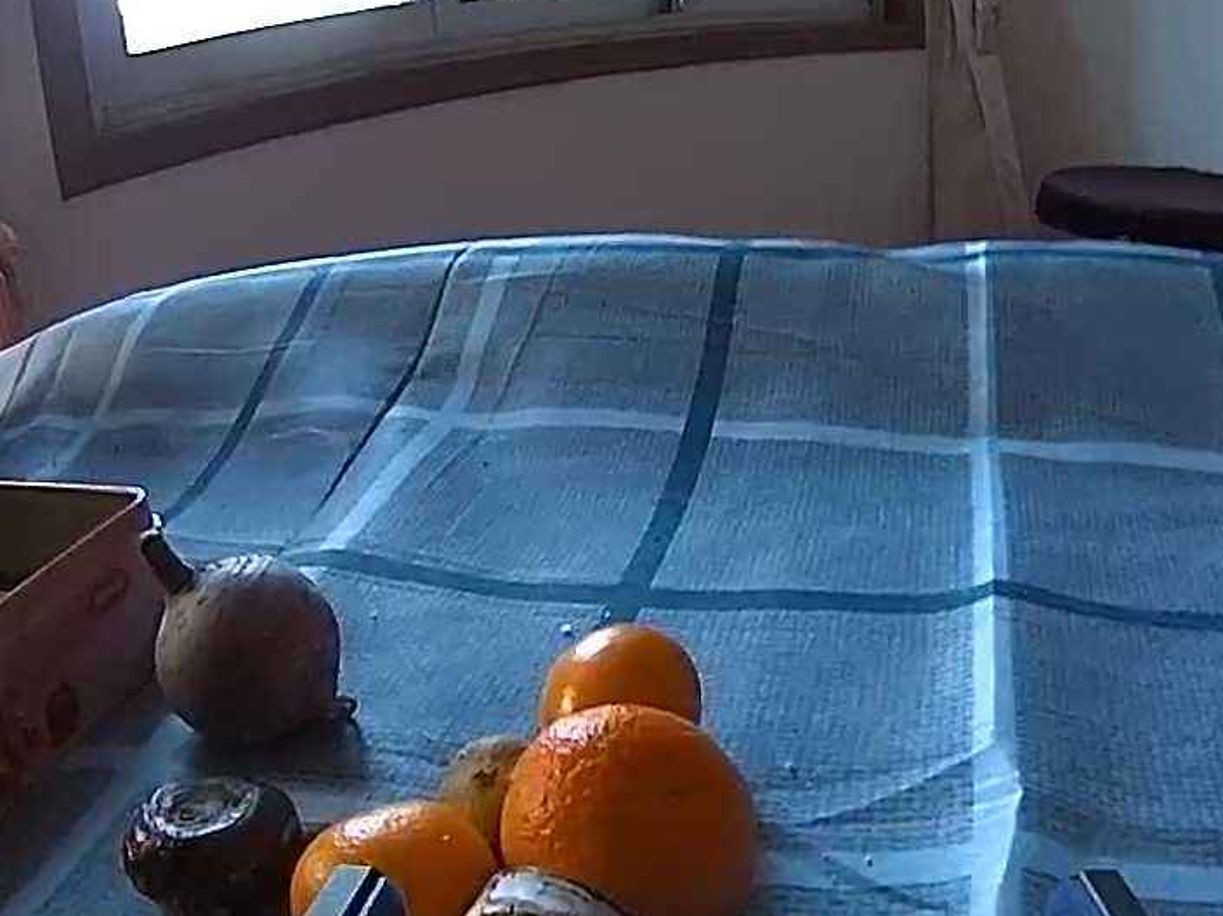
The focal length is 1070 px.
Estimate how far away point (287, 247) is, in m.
1.277
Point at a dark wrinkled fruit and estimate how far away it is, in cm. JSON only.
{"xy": [210, 849], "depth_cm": 19.2}
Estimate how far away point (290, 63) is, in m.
1.235
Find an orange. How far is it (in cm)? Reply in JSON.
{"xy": [625, 802], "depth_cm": 17.9}
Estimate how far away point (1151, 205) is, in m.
1.768
